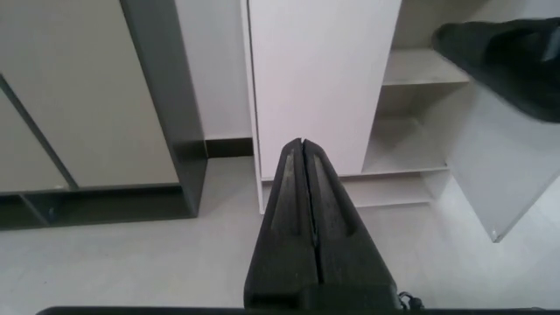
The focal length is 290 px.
Q: distance between the surface at (147,130) and the pale tiled floor at (131,254)? I need it in centimetres. Leave out the unit.
31.9
Between the surface at (346,83) and the surface at (215,265), which is nearer the lens?
surface at (346,83)
Calculate the distance from the surface at (34,31) to the surface at (346,83). I need it in centimetres. Leave out the unit.
51.8
How far apart, point to point, are the surface at (215,265) and the surface at (530,239)? I need it in centimetres. Leave out the unit.
77.6
Not the pixel distance, the real one: how far is the surface at (465,290) from the surface at (509,55)? I need it in centimetres. Leave out the unit.
49.7
Compare the surface at (34,31) with the pale tiled floor at (131,254): which one is closer to the camera?
surface at (34,31)
